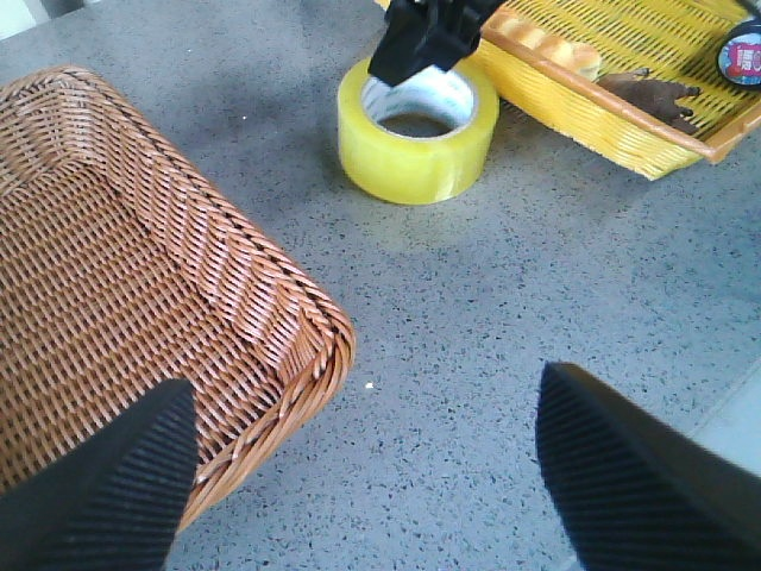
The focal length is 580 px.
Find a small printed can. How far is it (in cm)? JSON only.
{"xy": [739, 60], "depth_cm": 43.3}
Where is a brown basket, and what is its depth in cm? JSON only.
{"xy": [138, 280], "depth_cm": 36.7}
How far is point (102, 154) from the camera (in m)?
0.42
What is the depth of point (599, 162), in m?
0.42
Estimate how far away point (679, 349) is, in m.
0.33
